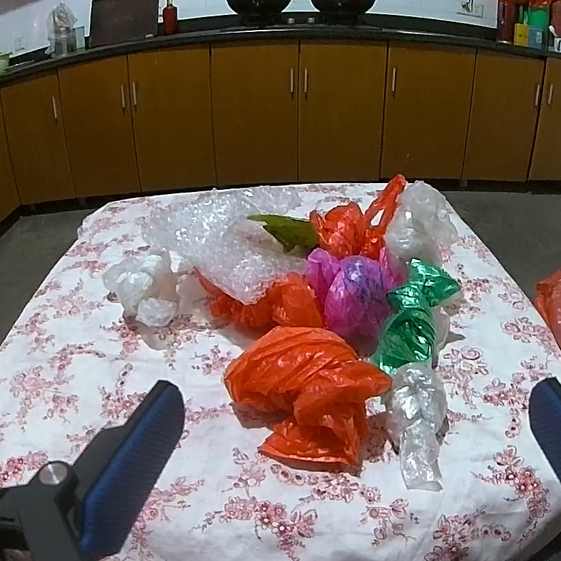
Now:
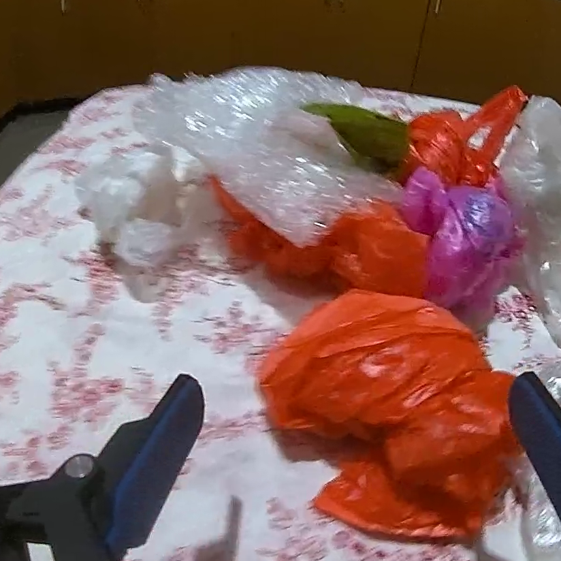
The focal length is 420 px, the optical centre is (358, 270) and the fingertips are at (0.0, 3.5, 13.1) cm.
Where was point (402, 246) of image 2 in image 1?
[302, 298]
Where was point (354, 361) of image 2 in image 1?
[272, 360]
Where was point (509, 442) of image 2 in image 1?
[354, 394]
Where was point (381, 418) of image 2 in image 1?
[286, 389]
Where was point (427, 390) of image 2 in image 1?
[310, 371]
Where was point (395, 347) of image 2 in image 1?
[293, 351]
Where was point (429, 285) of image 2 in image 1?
[329, 322]
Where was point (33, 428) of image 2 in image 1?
[90, 425]
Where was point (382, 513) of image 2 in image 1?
[295, 448]
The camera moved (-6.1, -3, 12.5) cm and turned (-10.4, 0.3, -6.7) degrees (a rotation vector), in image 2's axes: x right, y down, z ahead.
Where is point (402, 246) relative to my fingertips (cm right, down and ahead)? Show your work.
In image 1: (302, 298)
Lens distortion: small
Corrected for the turn = (302, 298) rotated by (10.4, -0.3, 6.7) degrees = (301, 215)
Shift in x = 301 - 402 = -101 px
Pixels from centre = 301 - 358 = -57 px
Depth = (focal length × move right - pixels from centre × move ahead) / shift = (420 × (-6.1) - (-57) × 12.5) / (-101) = (-2562 - (-712.5)) / (-101) = -1849.5 / (-101) = 18.3 cm
Right of the camera = (x - centre x) × depth / focal length = (402 - 358) × 18.3 / 420 = 1.9 cm
Down from the camera = (y - centre y) × depth / focal length = (246 - 270) × 18.3 / 420 = -1.0 cm
Offset = (right, down, depth) - fingertips = (1.9, -1.0, 18.3) - (0.0, 3.5, 13.1) = (1.9, -4.5, 5.2) cm
Between the fingers? no
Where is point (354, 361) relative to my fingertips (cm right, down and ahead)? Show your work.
In image 1: (272, 360)
Lens distortion: small
Corrected for the turn = (272, 360) rotated by (10.4, -0.3, 6.7) degrees = (266, 272)
Shift in y = 272 - 361 = -89 px
Pixels from centre = 272 - 270 = 2 px
Depth = (focal length × move down - pixels from centre × move ahead) / shift = (420 × (-3) - 2 × 12.5) / (-89) = (-1260 - 25) / (-89) = -1285 / (-89) = 14.4 cm
Right of the camera = (x - centre x) × depth / focal length = (354 - 358) × 14.4 / 420 = -0.1 cm
Down from the camera = (y - centre y) × depth / focal length = (361 - 270) × 14.4 / 420 = 3.1 cm
Offset = (right, down, depth) - fingertips = (-0.1, 3.1, 14.4) - (0.0, 3.5, 13.1) = (-0.1, -0.4, 1.3) cm
Between the fingers? maybe
